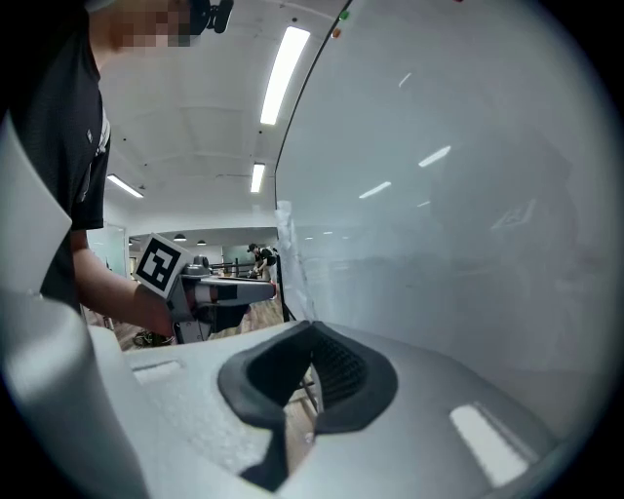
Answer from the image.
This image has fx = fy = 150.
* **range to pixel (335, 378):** 73 millimeters
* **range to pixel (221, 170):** 3206 millimeters
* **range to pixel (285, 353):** 75 millimeters
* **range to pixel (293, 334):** 83 millimeters
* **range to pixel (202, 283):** 172 millimeters
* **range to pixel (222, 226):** 3945 millimeters
